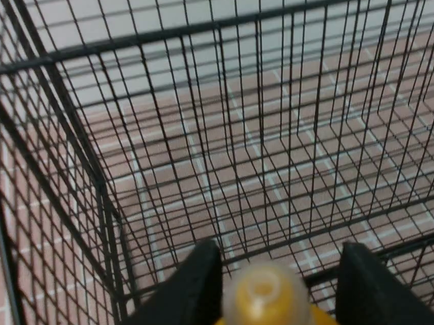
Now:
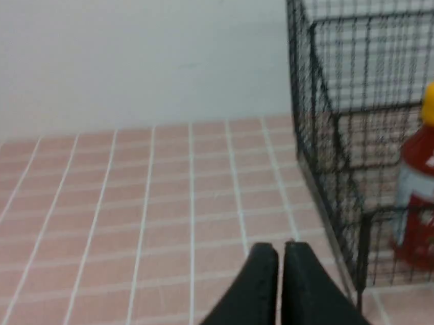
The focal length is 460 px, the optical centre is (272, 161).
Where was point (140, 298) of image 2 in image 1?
out of view
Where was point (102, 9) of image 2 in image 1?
out of view
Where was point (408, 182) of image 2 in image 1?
out of view
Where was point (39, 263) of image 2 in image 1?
out of view
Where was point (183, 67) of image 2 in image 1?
out of view
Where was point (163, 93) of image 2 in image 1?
out of view
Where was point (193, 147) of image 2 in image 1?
out of view
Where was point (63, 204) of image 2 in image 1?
out of view
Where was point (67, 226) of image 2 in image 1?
out of view
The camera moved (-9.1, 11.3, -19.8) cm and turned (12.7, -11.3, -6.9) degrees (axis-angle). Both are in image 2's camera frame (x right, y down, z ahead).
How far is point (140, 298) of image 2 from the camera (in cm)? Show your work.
Match in image 1: out of view, so can't triangulate
Depth by eye ≈ 37.5 cm
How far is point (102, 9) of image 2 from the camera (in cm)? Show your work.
Match in image 1: out of view, so can't triangulate
Depth by eye ≈ 52.6 cm
